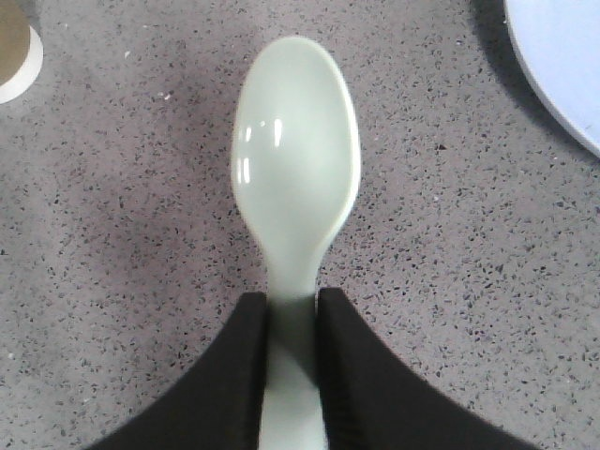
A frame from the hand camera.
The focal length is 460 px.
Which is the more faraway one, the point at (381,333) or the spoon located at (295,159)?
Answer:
the point at (381,333)
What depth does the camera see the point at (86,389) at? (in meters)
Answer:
0.233 m
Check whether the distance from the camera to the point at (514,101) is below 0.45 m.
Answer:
yes
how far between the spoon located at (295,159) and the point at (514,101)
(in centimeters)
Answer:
18.6 cm
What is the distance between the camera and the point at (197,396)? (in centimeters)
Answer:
7.2 cm
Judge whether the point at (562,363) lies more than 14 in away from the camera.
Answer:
no
